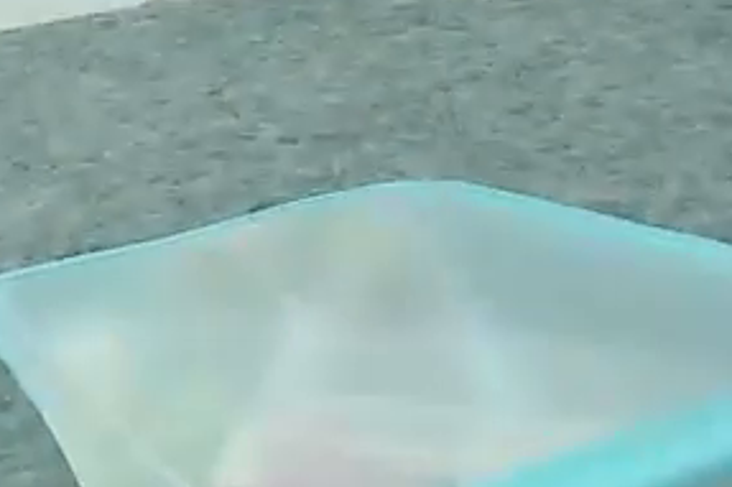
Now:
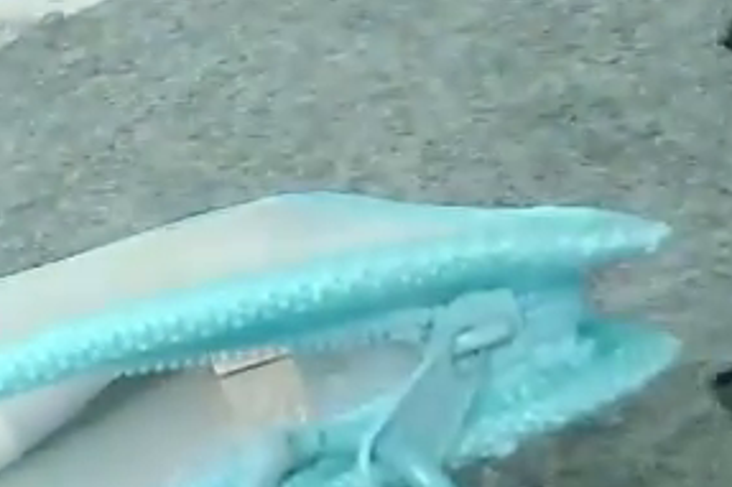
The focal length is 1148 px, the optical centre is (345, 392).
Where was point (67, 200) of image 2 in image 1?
[372, 142]
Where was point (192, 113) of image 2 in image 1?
[518, 87]
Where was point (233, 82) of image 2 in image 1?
[566, 66]
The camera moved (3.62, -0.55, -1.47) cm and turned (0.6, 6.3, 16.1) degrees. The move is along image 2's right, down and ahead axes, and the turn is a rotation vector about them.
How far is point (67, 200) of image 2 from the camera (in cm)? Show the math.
Same point in image 1: (372, 142)
Lens distortion: small
Without the rotation = (372, 142) rotated by (-0.6, -6.3, -16.1) degrees = (178, 173)
Parallax in x = 178 - 67 = 111 px
Pixels from centre = 178 - 345 = -167 px
Depth = (focal length * move right - pixels from centre * move ahead) / parallax = (1148 * 3.62 - (-167) * (-1.47)) / 111 = (4155.76 - 245.49) / 111 = 3910.27 / 111 = 35.2 cm
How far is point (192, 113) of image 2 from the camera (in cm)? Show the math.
Same point in image 1: (518, 87)
Lens distortion: small
Without the rotation = (518, 87) rotated by (-0.6, -6.3, -16.1) degrees = (303, 83)
Parallax in x = 303 - 192 = 111 px
Pixels from centre = 303 - 345 = -42 px
Depth = (focal length * move right - pixels from centre * move ahead) / parallax = (1148 * 3.62 - (-42) * (-1.47)) / 111 = (4155.76 - 61.74) / 111 = 4094.02 / 111 = 36.9 cm
